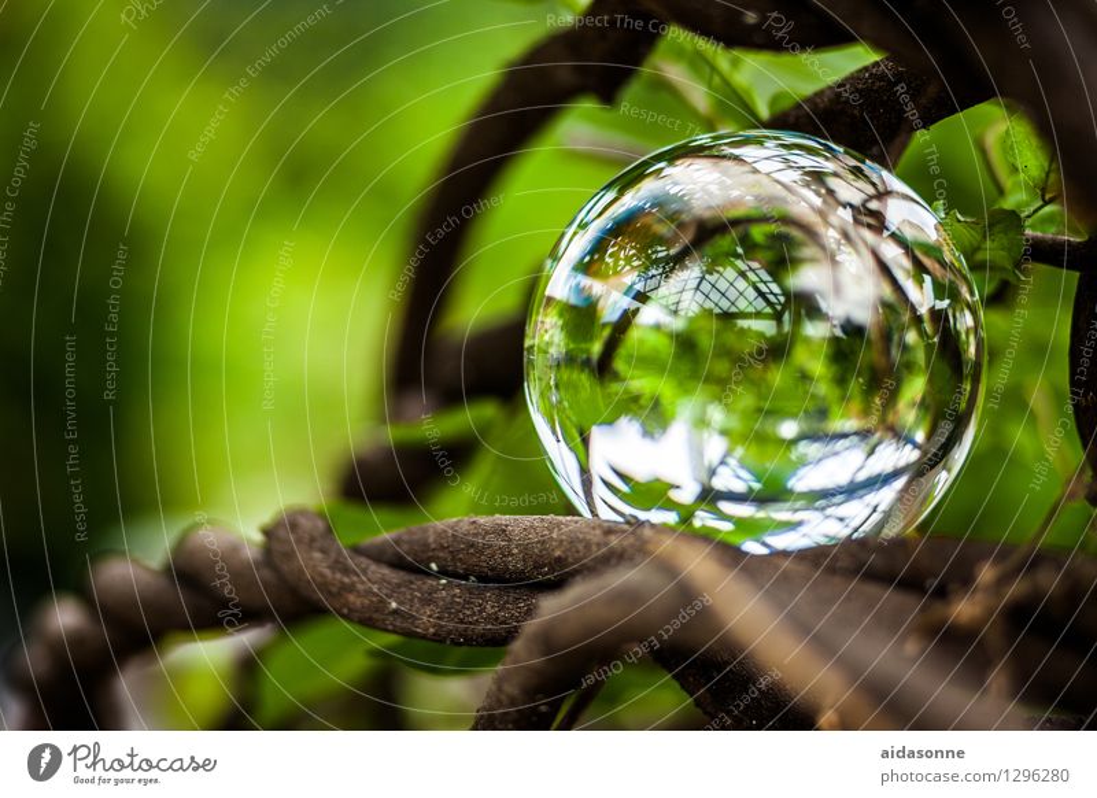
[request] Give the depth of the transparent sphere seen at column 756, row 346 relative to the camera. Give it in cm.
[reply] Approximately 26.7 centimeters.
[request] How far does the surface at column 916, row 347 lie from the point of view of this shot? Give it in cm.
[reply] Its depth is about 26.9 centimeters.
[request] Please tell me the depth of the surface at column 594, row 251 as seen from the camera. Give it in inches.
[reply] Roughly 10.9 inches from the viewpoint.
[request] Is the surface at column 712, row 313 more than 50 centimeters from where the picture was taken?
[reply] No
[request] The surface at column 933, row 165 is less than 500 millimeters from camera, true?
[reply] Yes
